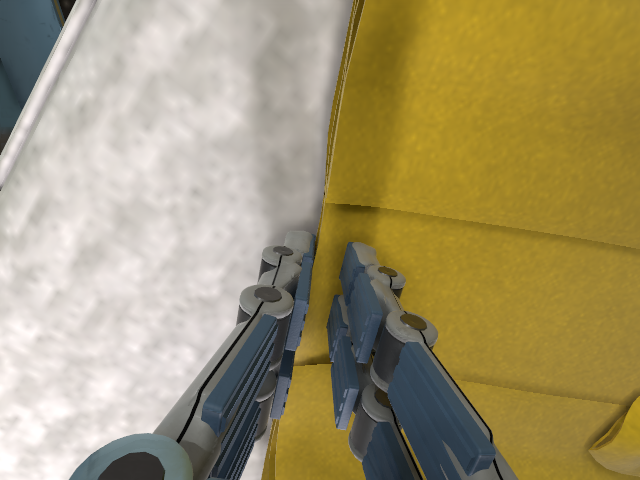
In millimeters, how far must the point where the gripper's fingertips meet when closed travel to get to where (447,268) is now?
65

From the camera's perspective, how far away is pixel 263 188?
0.15 m

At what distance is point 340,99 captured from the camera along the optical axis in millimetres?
135

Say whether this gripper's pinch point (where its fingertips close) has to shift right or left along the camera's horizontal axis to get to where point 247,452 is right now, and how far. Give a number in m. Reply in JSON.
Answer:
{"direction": "left", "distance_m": 0.020}

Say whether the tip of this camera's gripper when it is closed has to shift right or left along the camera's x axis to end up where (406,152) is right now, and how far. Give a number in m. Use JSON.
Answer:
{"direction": "right", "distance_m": 0.035}

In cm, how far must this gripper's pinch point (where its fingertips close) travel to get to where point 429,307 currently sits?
6.0

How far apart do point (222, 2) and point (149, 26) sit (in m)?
0.03

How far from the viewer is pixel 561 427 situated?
0.657ft

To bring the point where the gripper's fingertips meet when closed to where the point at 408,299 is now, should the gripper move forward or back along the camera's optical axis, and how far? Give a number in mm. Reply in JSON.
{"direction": "forward", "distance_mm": 23}

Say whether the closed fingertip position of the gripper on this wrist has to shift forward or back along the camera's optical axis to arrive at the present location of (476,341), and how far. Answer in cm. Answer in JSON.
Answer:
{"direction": "forward", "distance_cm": 3.4}

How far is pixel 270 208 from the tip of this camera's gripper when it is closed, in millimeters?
49

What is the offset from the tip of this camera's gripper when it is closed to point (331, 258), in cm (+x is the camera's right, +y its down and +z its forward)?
(0.5, -1.8, 1.3)

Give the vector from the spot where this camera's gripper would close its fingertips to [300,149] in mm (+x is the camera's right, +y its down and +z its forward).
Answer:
(-9, -67, 4)

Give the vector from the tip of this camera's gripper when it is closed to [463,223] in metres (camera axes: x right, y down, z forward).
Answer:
(0.066, -0.035, 0.011)

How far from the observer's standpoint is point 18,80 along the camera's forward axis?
44.7 centimetres

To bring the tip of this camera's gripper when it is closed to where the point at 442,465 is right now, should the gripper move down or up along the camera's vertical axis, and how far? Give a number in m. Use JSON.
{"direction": "down", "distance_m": 0.018}

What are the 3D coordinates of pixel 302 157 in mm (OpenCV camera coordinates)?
(-8, -37, 152)

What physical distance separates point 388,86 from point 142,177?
111mm

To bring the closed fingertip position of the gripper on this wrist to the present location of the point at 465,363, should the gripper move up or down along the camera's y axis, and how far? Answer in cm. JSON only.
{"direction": "down", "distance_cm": 4.0}

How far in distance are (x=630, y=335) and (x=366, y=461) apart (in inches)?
7.00
